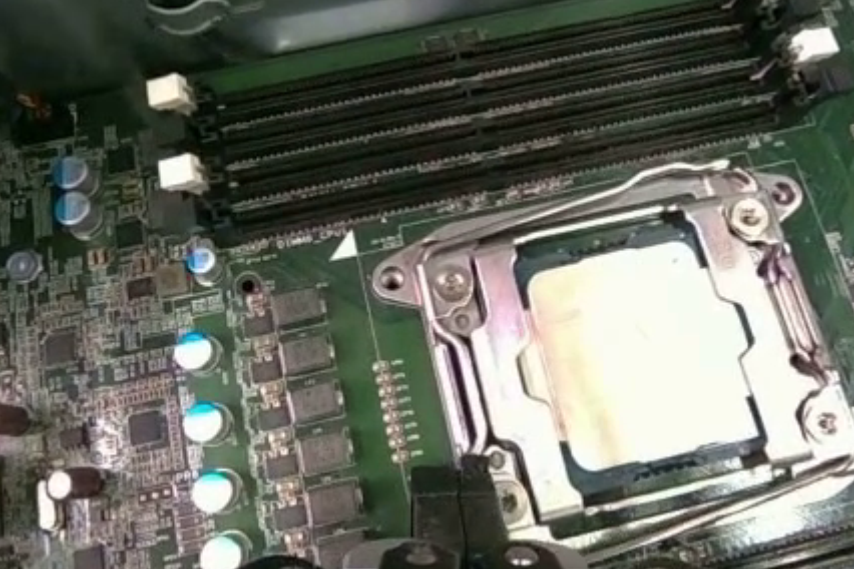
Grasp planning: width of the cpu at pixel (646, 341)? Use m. 0.044 meters
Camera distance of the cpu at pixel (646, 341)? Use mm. 168 millimeters
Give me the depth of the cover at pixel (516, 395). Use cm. 16.6 centimeters
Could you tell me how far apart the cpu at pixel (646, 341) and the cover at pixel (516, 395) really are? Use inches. 1.2 inches
